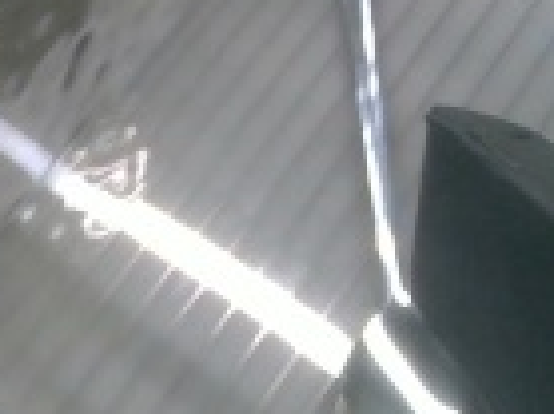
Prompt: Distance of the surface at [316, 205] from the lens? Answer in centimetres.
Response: I'd estimate 25.2cm.

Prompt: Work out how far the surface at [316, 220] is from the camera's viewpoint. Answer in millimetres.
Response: 251mm, roughly.

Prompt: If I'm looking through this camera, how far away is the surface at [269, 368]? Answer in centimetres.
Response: It's about 23.5cm away.

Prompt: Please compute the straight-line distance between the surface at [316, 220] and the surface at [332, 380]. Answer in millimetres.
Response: That's roughly 44mm.

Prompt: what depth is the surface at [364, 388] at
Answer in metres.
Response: Roughly 0.232m.

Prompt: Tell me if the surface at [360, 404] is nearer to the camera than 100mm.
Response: No.

